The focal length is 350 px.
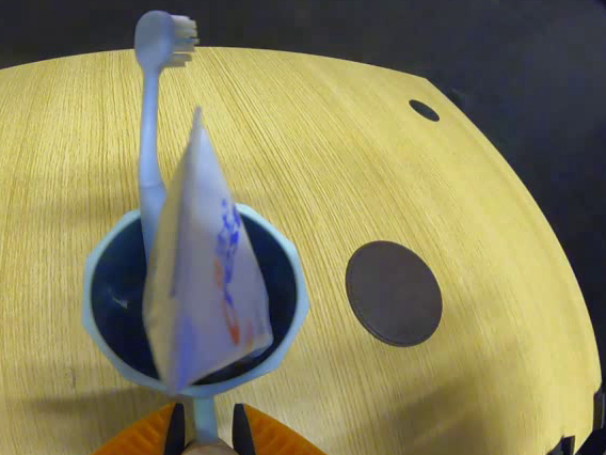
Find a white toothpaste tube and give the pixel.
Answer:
[205,283]

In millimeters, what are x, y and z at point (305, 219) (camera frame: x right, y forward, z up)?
(3, 286, 8)

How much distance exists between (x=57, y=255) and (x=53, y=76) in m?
0.291

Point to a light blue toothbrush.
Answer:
[148,129]

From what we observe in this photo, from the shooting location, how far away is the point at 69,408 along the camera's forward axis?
0.139m

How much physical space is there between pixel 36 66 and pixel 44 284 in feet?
1.178

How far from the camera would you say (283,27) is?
0.416 metres

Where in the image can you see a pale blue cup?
[111,348]

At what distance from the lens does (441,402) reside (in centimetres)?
23.1

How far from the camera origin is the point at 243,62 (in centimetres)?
41.2

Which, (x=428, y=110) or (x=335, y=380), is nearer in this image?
(x=335, y=380)

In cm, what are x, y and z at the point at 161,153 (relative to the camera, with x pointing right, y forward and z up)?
(-12.1, 27.8, 7.8)

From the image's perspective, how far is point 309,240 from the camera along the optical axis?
0.898ft

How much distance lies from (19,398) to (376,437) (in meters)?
0.243

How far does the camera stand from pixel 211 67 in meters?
0.384

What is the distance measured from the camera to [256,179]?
29.5 centimetres

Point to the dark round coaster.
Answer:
(393, 293)

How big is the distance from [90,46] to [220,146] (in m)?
0.269

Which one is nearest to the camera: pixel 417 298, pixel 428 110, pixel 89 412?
pixel 89 412

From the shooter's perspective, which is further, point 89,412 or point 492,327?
point 492,327

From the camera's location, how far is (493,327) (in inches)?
11.66
